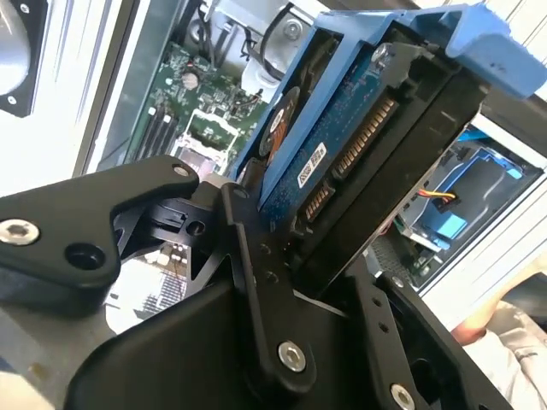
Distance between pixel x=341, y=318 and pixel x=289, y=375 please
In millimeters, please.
roughly 35 millimetres

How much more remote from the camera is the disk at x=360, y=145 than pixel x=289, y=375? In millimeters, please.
roughly 28 millimetres

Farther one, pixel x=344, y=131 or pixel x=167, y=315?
pixel x=344, y=131

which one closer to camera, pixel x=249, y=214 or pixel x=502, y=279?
pixel x=249, y=214

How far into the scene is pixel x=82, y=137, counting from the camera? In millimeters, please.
roughly 310 millimetres

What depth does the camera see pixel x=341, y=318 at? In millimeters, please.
roughly 91 millimetres

